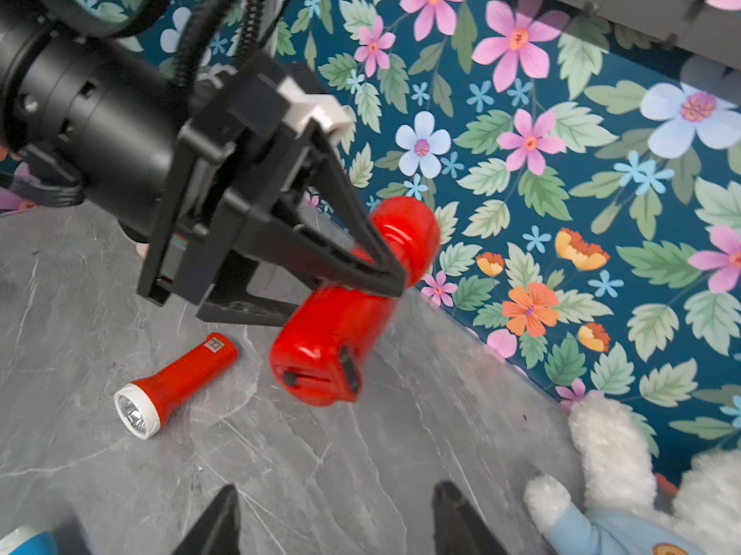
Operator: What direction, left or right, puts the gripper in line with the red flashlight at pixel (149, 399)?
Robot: left
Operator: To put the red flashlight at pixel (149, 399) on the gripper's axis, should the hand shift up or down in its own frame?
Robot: down
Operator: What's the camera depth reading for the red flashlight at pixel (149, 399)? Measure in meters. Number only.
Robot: 0.324
